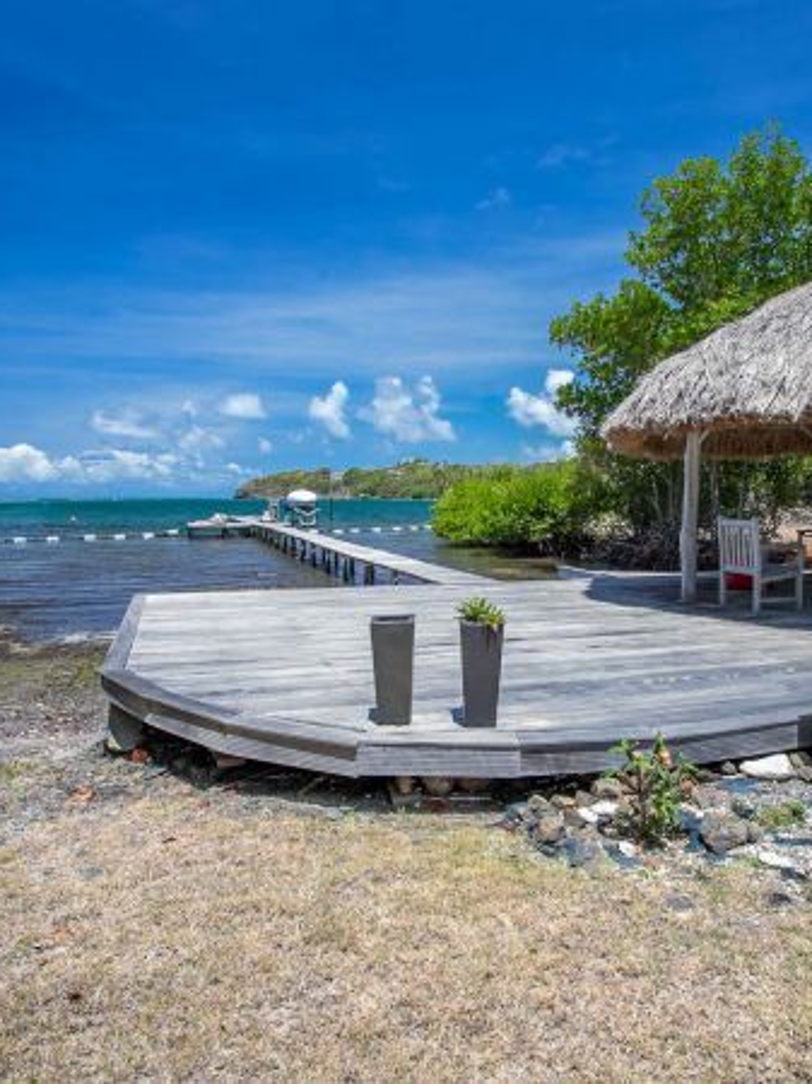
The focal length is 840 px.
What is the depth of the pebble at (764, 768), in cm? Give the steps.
Endpoints: (740, 772), (793, 764)
Actual size ≈ 25.5 cm
Size in pixels = √((793 - 740)² + (772 - 764)²) = 54 px
Depth = focal length × actual size / size in pixels = 840 × 25.5 / 54 = 396.7 cm
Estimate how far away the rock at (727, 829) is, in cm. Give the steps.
Endpoints: (697, 833), (751, 833)
Actual size ≈ 21.5 cm
Size in pixels = 751 - 697 = 54 px
Depth = focal length × actual size / size in pixels = 840 × 21.5 / 54 = 334.4 cm
